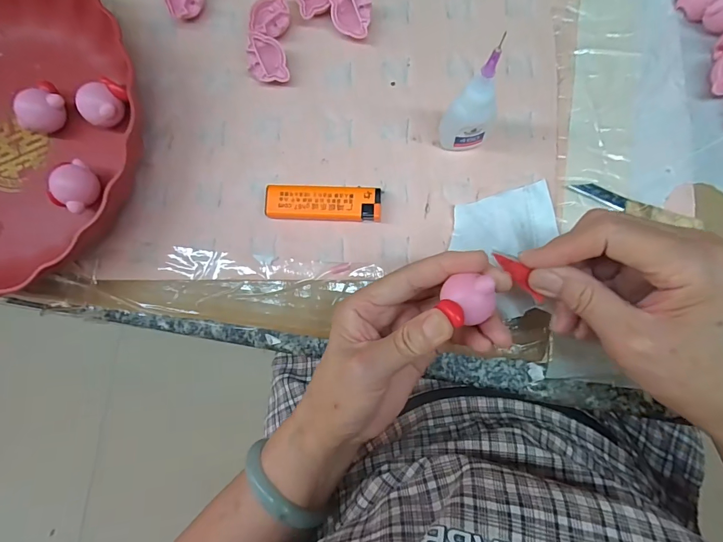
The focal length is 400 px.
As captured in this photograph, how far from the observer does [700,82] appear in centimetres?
27.4

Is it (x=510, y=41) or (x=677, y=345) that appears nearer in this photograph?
(x=677, y=345)

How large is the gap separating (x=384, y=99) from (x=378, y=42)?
0.043m

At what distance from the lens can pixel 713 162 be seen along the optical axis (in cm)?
27.0

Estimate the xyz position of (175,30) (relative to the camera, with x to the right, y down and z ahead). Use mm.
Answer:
(-146, -188, 314)

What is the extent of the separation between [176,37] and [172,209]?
5.45 inches

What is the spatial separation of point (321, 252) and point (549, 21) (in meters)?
0.234

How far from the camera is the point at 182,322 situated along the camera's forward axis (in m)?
0.296

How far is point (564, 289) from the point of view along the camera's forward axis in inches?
8.27

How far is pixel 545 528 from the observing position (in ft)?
0.637

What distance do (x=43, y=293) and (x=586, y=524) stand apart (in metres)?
0.379

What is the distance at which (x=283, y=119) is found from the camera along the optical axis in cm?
29.9

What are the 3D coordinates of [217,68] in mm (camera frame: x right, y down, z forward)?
(-110, -154, 305)

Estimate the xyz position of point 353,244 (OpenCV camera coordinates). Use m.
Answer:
(-0.005, -0.019, 0.284)

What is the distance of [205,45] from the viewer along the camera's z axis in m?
0.310

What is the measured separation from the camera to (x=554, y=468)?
26.2cm

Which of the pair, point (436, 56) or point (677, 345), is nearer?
point (677, 345)

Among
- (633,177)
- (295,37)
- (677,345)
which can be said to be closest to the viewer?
(677,345)

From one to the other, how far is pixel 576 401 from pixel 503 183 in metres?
0.156

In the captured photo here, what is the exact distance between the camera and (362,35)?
0.958 ft

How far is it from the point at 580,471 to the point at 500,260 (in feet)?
0.509

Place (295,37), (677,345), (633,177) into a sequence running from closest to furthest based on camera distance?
(677,345) → (633,177) → (295,37)

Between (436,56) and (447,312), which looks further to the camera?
(436,56)
